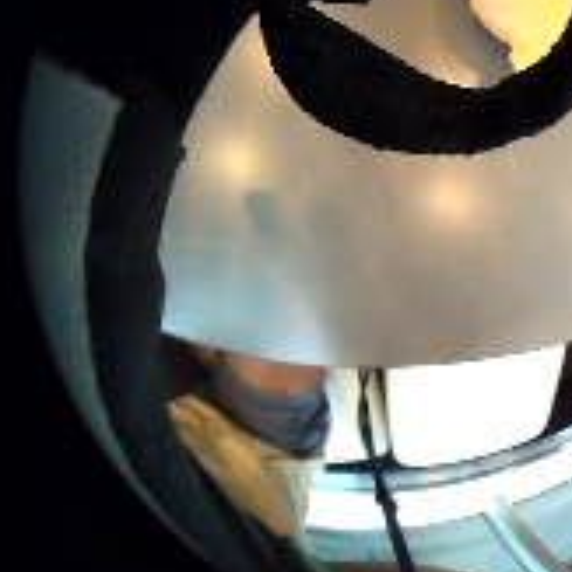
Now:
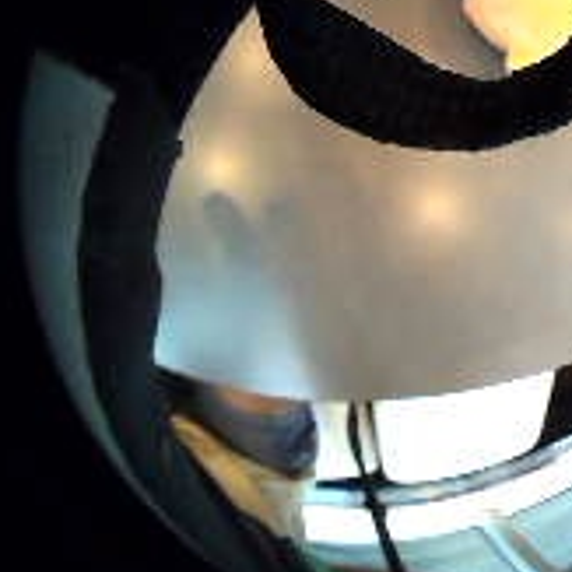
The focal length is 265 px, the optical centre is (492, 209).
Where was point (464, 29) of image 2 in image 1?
[472, 30]
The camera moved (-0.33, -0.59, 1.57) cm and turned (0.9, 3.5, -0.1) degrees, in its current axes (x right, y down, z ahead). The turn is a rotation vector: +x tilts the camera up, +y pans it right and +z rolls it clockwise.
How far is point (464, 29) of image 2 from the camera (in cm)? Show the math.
Same point in image 1: (472, 30)
Lens distortion: too large to triangulate
Depth ≈ 20.2 cm
